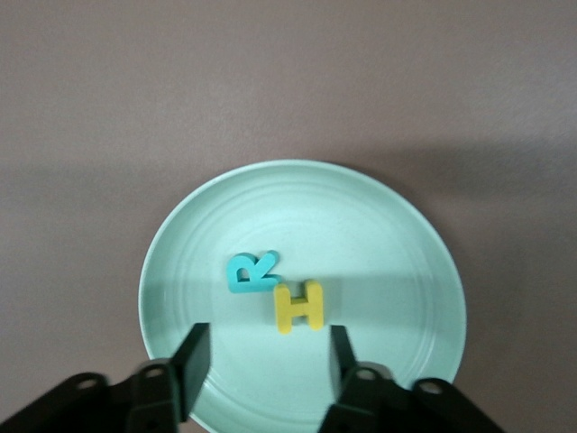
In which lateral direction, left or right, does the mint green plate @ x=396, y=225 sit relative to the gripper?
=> Right.
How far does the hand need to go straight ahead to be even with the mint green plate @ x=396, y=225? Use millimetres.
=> 44 mm.
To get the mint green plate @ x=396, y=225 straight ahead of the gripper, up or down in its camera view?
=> Up.
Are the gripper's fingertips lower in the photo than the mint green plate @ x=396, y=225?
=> Yes.
